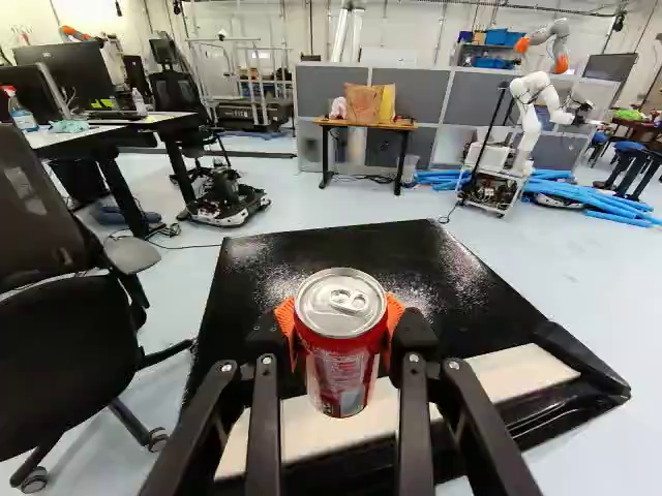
<question>Quick one: the surface at (91, 168) nearer the lens than the surface at (159, 160)? (yes/no)</question>
<answer>yes</answer>
<question>What's the z-distance of the surface at (507, 352) from the camera?</question>
<answer>About 0.30 m from the camera.</answer>
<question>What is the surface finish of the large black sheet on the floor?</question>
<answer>Glossy, with speckled reflections</answer>
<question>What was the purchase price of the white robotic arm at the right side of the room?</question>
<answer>The purchase price of the robotic arm cannot be determined from the photo.</answer>
<question>Is it the case that the surface at (164, 85) is closer to the camera than the red drink can at (337, 357)? (yes/no)</question>
<answer>no</answer>
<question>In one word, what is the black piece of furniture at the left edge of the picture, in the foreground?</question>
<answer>Chair</answer>
<question>Quick one: how much further out is the surface at (370, 162) than the surface at (172, 366)?</question>
<answer>Roughly 2.09 m.</answer>
